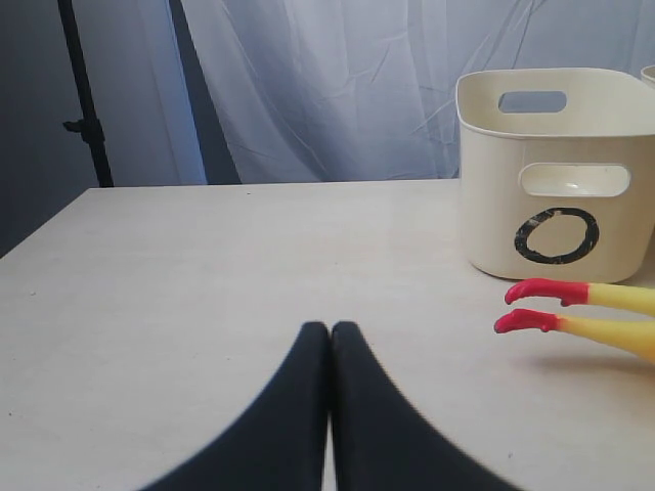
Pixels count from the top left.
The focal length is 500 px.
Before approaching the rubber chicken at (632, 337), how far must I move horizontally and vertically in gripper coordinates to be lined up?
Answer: right 20.8 centimeters, down 12.4 centimeters
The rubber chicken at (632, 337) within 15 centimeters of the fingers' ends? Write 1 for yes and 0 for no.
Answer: 0
